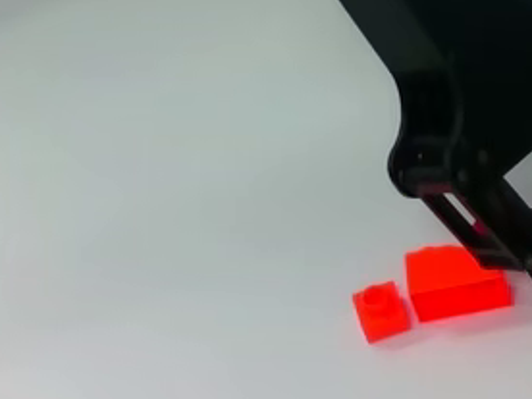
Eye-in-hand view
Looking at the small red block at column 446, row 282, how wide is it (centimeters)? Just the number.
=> 3.1
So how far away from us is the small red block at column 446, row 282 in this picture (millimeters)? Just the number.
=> 390
